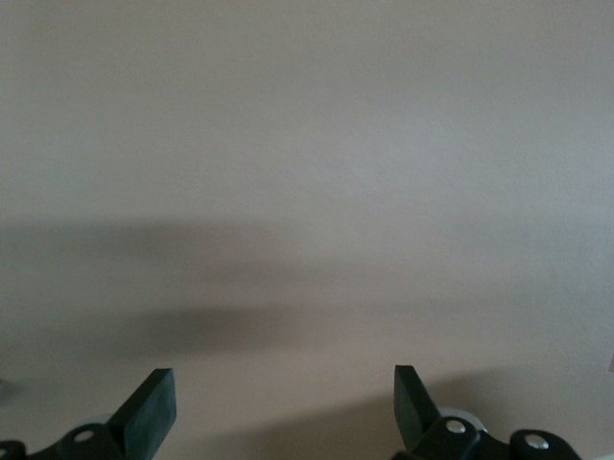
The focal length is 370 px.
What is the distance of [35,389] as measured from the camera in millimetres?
294

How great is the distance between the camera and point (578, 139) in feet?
1.125

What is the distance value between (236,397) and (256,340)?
0.053 m

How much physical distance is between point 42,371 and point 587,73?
0.535m

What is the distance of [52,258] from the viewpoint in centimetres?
28.7

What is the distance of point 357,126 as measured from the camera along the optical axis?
0.312 m

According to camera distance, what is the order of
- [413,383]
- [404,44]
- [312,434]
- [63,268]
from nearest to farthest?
[413,383] < [63,268] < [404,44] < [312,434]

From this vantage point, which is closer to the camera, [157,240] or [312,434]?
[157,240]

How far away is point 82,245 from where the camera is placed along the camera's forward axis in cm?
28.9

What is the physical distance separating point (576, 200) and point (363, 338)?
24.0 centimetres

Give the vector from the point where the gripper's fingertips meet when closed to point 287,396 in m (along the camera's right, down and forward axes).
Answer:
(-0.010, 0.080, 0.161)

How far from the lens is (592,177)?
1.143 feet

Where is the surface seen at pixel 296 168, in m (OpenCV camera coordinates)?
(-0.011, -0.055, 0.308)

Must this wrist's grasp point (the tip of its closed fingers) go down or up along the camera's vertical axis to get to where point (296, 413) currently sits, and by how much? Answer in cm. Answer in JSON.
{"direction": "down", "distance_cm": 9.7}

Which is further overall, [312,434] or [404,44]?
[312,434]

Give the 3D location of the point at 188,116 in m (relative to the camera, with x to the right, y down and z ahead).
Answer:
(-0.096, -0.093, 0.292)

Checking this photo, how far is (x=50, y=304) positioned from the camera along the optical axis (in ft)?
0.951

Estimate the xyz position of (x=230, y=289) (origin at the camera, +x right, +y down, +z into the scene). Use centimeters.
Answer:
(-6.6, 4.6, 31.0)

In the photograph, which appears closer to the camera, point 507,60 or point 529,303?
point 507,60

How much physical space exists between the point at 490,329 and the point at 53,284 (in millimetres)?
379

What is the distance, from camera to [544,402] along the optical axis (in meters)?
0.364

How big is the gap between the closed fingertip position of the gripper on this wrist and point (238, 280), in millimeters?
155

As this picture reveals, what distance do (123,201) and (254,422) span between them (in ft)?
0.710

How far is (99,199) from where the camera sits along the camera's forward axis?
0.945 feet

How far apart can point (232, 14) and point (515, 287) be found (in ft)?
1.126

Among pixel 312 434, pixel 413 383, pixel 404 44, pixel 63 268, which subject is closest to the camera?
pixel 413 383

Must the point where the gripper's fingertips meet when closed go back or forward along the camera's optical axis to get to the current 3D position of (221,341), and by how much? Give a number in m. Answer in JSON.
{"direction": "forward", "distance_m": 0.148}
